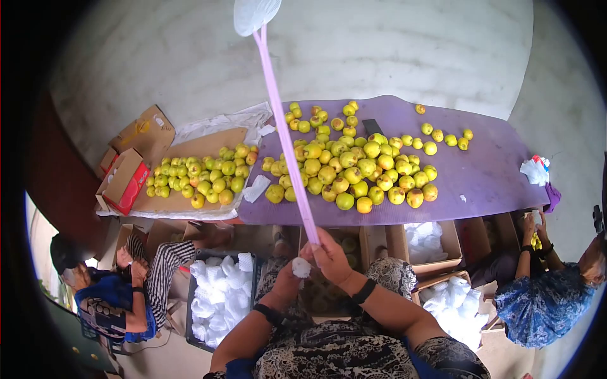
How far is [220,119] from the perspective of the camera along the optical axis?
3.556 ft

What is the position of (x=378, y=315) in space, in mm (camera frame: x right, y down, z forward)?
(126, 266, 359)

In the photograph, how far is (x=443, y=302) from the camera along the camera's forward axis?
1.753ft

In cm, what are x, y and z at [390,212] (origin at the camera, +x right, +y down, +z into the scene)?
(23.8, 5.8, 64.8)

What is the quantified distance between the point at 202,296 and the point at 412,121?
1382 mm

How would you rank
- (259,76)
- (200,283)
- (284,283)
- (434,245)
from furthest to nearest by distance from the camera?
(259,76) → (434,245) → (200,283) → (284,283)

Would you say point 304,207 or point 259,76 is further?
point 259,76

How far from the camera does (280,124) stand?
0.30 m

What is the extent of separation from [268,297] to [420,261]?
718 millimetres

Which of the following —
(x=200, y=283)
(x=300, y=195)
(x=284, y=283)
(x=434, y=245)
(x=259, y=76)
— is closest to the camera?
(x=300, y=195)

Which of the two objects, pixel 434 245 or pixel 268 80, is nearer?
pixel 268 80

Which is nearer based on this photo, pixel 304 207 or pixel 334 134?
pixel 304 207

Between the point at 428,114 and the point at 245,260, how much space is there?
1277mm

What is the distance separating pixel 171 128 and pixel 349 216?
1554 millimetres

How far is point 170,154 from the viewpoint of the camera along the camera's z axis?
1.01m

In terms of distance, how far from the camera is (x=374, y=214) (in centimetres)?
64.9

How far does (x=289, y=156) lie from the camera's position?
1.087 feet

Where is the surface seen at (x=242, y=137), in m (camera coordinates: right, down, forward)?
(-0.461, -0.338, 1.026)

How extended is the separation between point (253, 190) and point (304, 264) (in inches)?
16.53

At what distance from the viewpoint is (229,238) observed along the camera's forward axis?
105.5cm

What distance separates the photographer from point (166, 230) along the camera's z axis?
3.162 feet

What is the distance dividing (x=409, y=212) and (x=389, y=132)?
1.449ft

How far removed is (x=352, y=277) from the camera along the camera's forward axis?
38.7 cm
